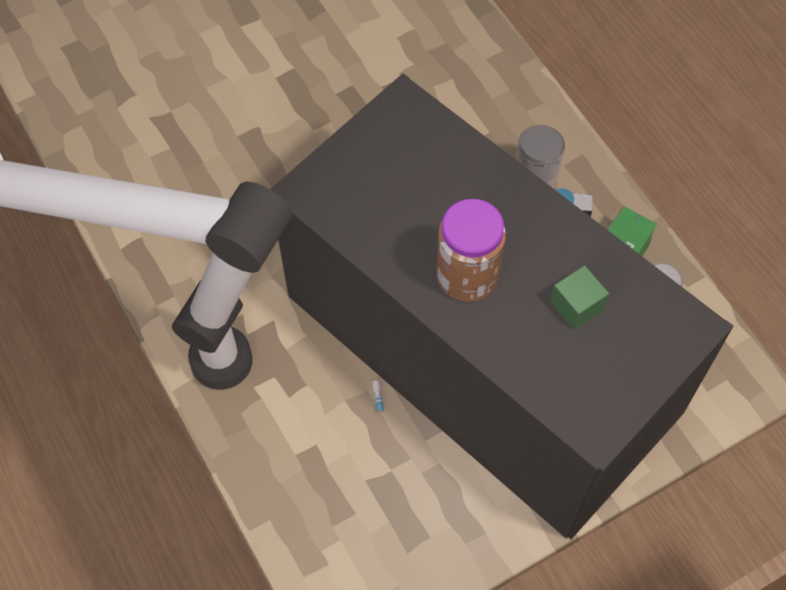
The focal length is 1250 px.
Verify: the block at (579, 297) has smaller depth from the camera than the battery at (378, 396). Yes.
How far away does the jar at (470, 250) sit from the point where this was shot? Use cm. 136 centimeters.
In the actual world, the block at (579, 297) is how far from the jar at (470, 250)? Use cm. 15 centimeters.
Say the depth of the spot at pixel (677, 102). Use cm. 288 centimeters.
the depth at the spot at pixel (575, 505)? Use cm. 151 centimeters.
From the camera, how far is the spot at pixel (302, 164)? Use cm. 155 centimeters.
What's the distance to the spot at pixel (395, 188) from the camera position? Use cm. 153 centimeters.
